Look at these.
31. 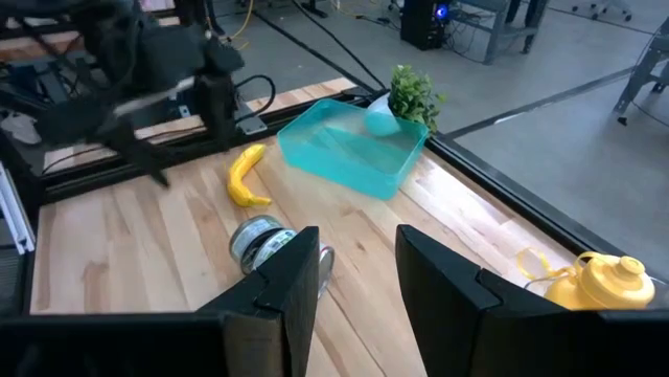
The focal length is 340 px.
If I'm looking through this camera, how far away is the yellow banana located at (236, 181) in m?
0.618

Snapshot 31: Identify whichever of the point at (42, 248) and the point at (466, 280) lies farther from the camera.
point at (42, 248)

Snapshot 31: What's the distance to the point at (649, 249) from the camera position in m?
1.595

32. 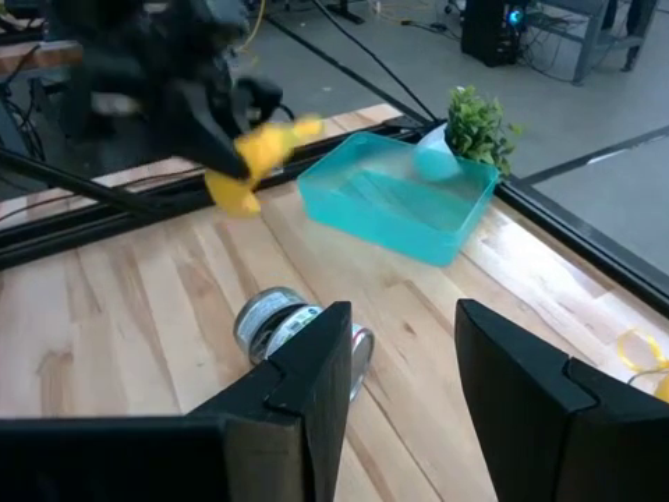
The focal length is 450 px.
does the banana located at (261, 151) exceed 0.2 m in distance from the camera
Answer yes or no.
yes

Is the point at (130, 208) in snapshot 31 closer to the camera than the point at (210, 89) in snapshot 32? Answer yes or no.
no

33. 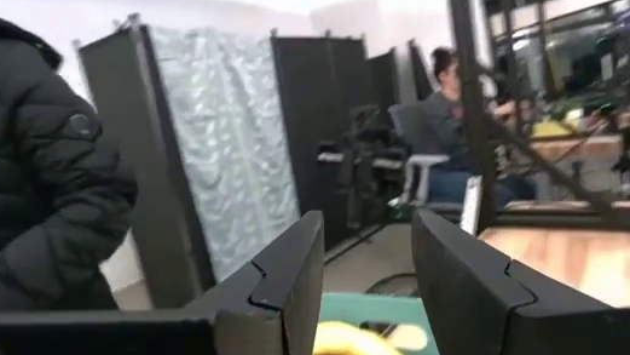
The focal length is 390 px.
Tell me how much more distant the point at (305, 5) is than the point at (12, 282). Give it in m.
3.305

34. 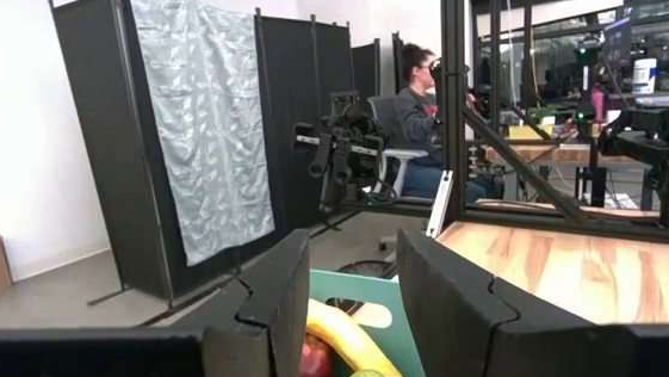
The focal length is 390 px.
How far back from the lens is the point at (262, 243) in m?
2.514

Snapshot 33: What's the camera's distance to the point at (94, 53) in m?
2.060

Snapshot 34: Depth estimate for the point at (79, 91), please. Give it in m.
1.945

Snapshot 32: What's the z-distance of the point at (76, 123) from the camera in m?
0.300

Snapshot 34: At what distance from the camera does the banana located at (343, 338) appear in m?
0.292

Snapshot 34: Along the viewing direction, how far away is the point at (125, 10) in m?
1.758

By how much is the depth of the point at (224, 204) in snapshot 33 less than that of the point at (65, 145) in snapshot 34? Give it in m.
0.336

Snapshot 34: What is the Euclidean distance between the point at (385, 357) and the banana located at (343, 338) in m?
0.034

